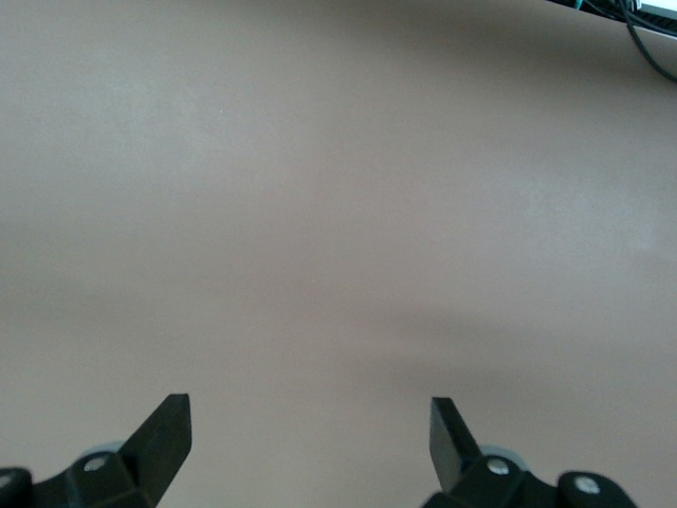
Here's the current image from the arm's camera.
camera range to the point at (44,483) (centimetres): 11
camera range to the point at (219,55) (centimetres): 53
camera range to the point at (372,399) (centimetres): 60
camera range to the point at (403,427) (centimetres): 61
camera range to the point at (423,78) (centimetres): 54
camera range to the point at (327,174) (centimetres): 55
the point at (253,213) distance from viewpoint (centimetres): 56
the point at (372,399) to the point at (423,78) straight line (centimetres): 45
